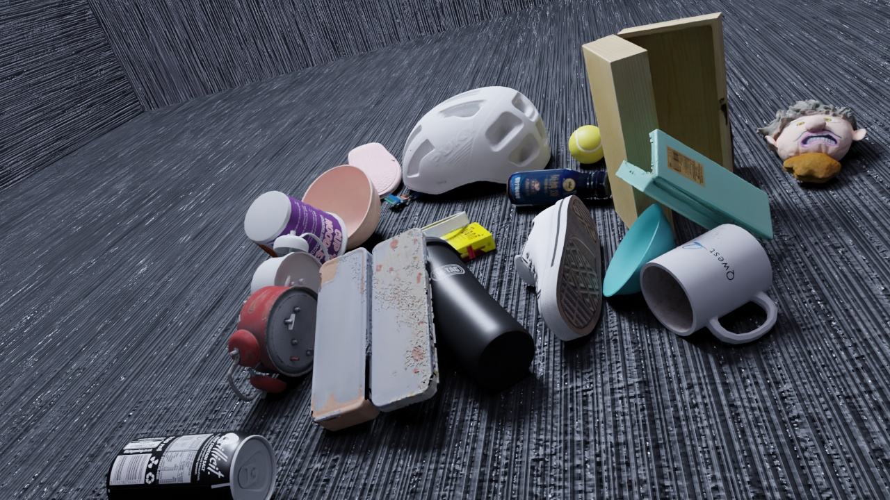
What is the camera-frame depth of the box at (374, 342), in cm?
71.3
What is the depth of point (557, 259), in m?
0.731
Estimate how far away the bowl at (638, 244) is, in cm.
73.2
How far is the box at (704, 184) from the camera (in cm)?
71.4
